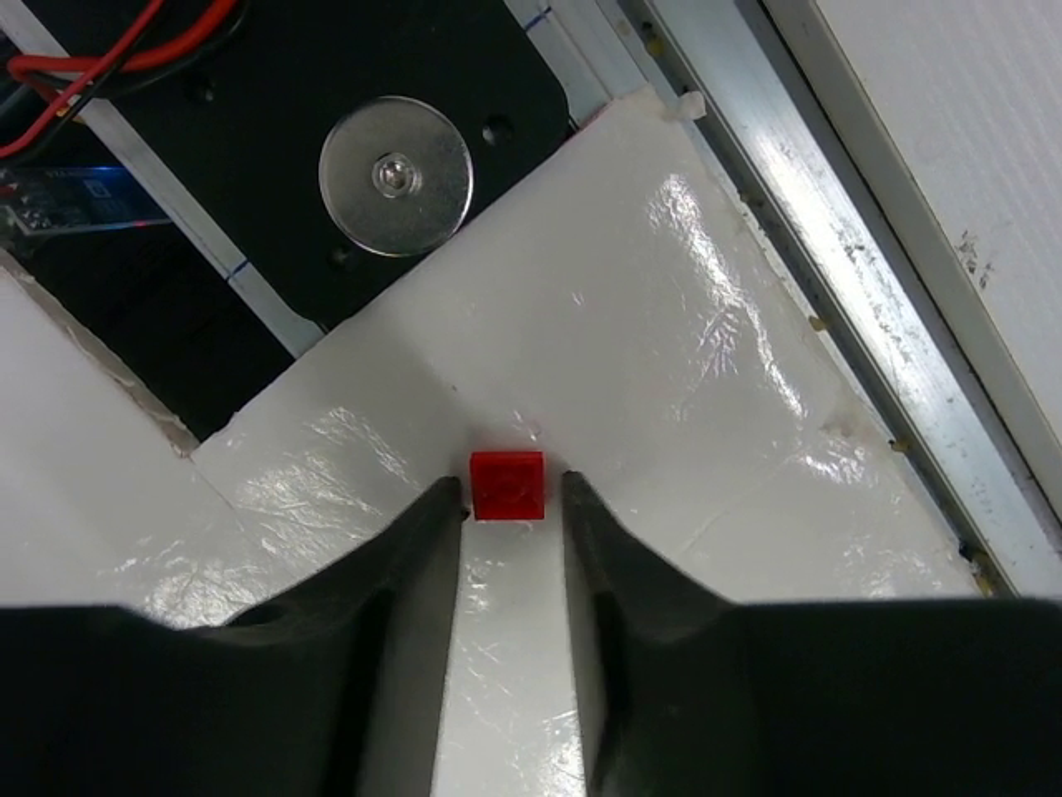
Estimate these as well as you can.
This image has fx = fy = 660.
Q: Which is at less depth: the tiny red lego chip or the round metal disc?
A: round metal disc
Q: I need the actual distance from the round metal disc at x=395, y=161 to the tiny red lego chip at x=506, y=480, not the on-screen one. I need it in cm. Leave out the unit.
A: 7.1
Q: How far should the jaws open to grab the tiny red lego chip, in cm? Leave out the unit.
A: 1.6
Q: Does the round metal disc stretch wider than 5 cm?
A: Nope.
